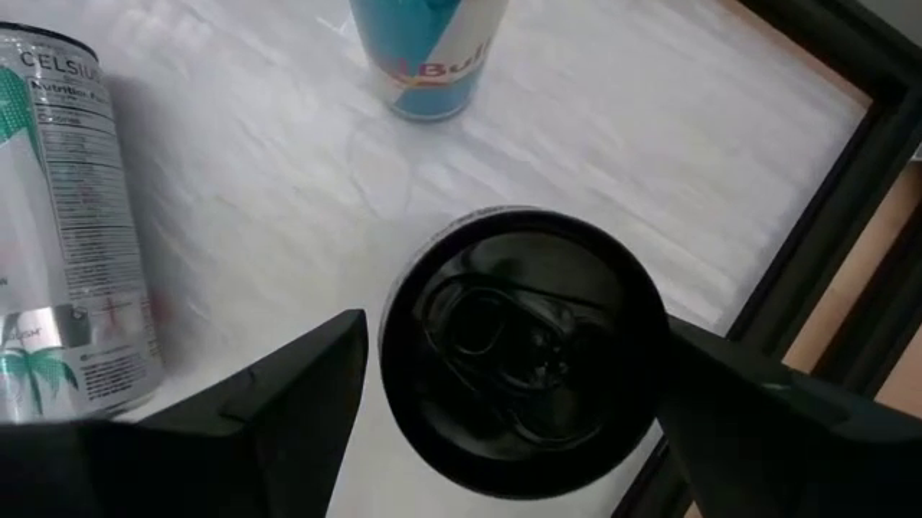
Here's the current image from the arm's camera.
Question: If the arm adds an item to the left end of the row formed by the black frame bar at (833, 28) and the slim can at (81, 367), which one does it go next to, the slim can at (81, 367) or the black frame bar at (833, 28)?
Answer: the slim can

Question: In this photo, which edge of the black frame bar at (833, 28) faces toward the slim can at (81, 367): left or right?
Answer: left

